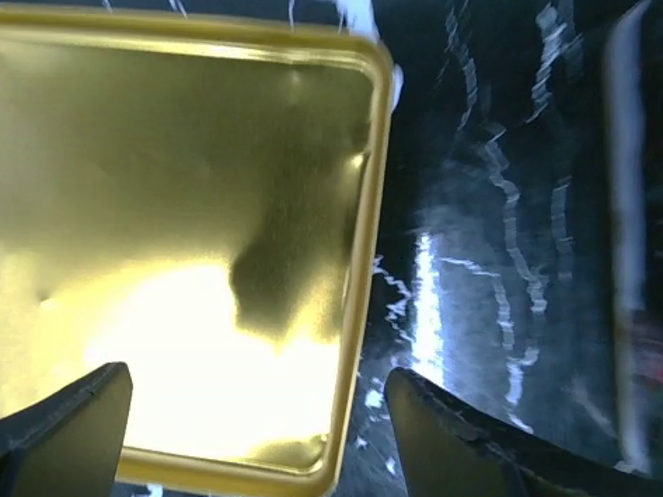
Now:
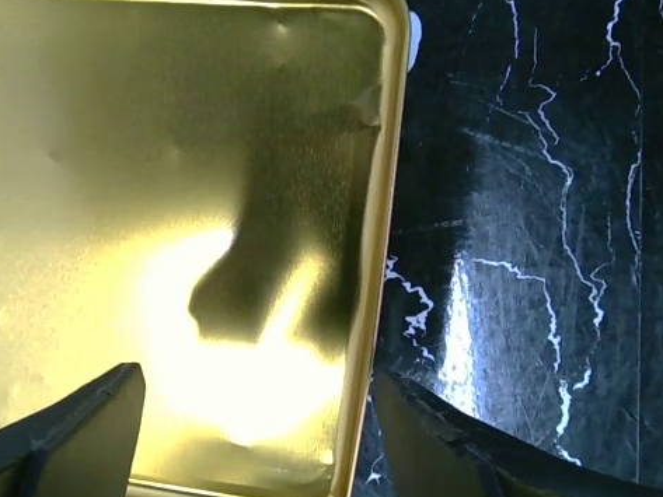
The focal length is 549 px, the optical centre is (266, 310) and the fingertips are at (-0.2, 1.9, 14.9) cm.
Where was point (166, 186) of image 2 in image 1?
[198, 196]
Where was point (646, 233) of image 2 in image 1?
[577, 239]
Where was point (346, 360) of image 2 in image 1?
[339, 343]
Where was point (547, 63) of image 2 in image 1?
[498, 107]
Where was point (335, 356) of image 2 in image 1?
[330, 339]
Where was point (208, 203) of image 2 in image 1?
[231, 210]
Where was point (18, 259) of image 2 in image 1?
[69, 255]
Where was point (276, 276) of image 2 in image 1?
[284, 271]
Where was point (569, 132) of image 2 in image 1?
[517, 158]
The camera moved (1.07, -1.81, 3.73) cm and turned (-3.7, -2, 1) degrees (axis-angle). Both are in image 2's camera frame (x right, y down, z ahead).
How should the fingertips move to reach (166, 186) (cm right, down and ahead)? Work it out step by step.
In image 1: (198, 196)
Lens distortion: small
Corrected for the turn = (198, 196) rotated by (3.7, 2, -1) degrees = (214, 160)
Disparity in x = 214 − 166 = 48 px
Pixels from centre = 214 − 266 = -52 px
Depth = (focal length × move right − pixels from centre × move ahead) / disparity = (549 × 1.07 − (-52) × 3.73) / 48 = (587.43 − (-193.96)) / 48 = 781.39 / 48 = 16.3 cm
Right of the camera = (x − centre x) × depth / focal length = (166 − 266) × 16.3 / 549 = -3.0 cm
Down from the camera = (y − centre y) × depth / focal length = (186 − 310) × 16.3 / 549 = -3.7 cm
From the fingertips = (right, down, depth) − fingertips = (-3.0, -3.7, 16.3) − (-0.2, 1.9, 14.9) = (-2.8, -5.6, 1.4) cm
Would the fingertips close on that exact spot? no
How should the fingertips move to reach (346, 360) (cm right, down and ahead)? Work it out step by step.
In image 1: (339, 343)
Lens distortion: small
Corrected for the turn = (339, 343) rotated by (3.7, 2, -1) degrees = (359, 306)
Disparity in y = 306 − 360 = -54 px
Pixels from centre = 306 − 310 = -4 px
Depth = (focal length × move down − pixels from centre × move ahead) / disparity = (549 × (-1.81) − (-4) × 3.73) / (-54) = (-993.69 − (-14.92)) / (-54) = -978.77 / (-54) = 18.1 cm
Right of the camera = (x − centre x) × depth / focal length = (346 − 266) × 18.1 / 549 = 2.6 cm
Down from the camera = (y − centre y) × depth / focal length = (360 − 310) × 18.1 / 549 = 1.6 cm
From the fingertips = (right, down, depth) − fingertips = (2.6, 1.6, 18.1) − (-0.2, 1.9, 14.9) = (2.8, -0.3, 3.2) cm
Would the fingertips close on that exact spot? no
